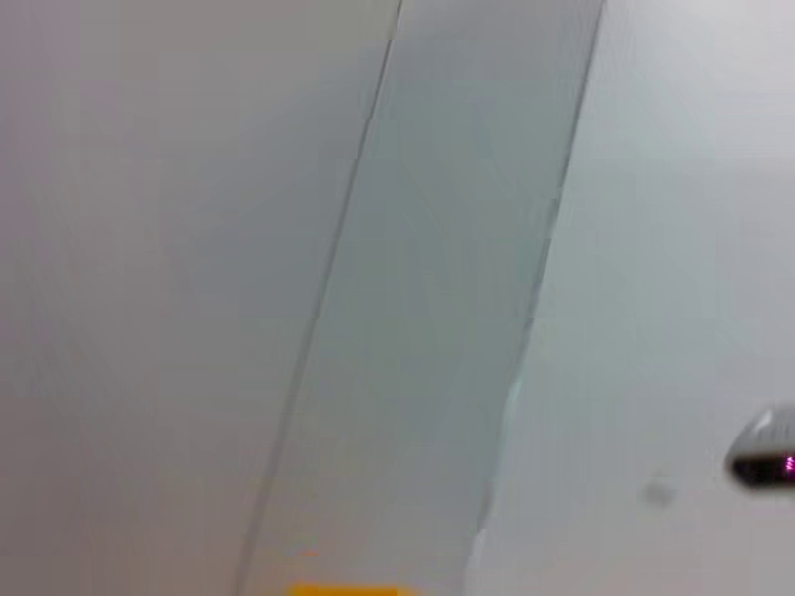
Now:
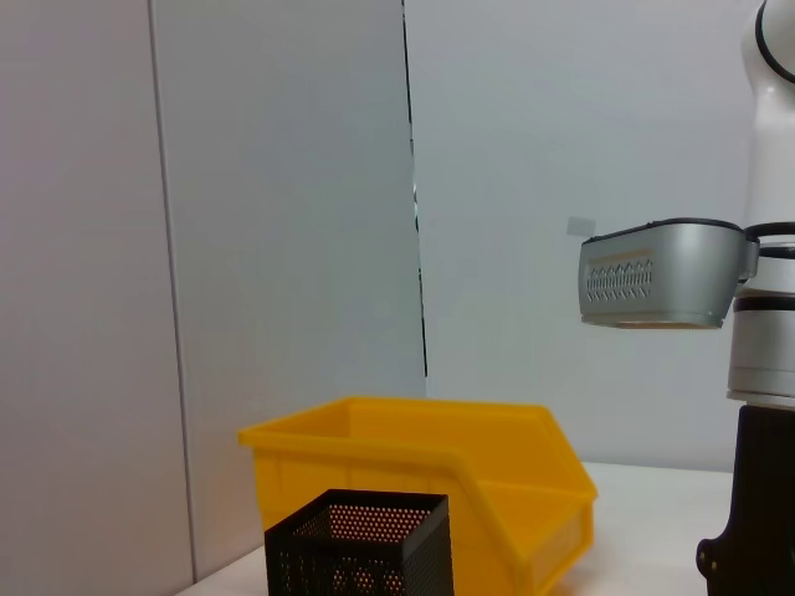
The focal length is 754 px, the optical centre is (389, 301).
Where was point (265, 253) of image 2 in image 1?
[357, 430]
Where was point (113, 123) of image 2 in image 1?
[280, 291]
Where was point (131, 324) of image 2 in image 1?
[231, 458]
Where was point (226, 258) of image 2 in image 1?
[325, 425]
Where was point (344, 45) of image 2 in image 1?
[479, 273]
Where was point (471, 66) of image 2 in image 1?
[584, 320]
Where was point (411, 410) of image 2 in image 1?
out of view
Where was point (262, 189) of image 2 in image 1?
[374, 374]
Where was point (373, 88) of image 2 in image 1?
[492, 314]
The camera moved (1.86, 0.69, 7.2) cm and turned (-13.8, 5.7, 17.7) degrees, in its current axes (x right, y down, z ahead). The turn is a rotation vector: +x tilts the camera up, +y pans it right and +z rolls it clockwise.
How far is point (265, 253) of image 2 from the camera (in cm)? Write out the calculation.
In image 1: (357, 430)
Lens distortion: small
Without the rotation = (357, 430) rotated by (13.8, -5.7, -17.7) degrees = (296, 265)
Shift in x = 296 - 265 = 31 px
Pixels from centre = 296 - 389 = -93 px
Depth = (focal length × move right - pixels from centre × move ahead) / shift = (754 × 1.86 - (-93) × 7.2) / 31 = (1402.44 - (-669.6)) / 31 = 2072.04 / 31 = 66.8 cm
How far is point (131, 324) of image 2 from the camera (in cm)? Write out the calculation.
In image 1: (231, 458)
Lens distortion: small
Without the rotation = (231, 458) rotated by (13.8, -5.7, -17.7) degrees = (185, 330)
Shift in x = 185 - 131 = 54 px
Pixels from centre = 185 - 389 = -204 px
Depth = (focal length × move right - pixels from centre × move ahead) / shift = (754 × 1.86 - (-204) × 7.2) / 54 = (1402.44 - (-1468.8)) / 54 = 2871.24 / 54 = 53.2 cm
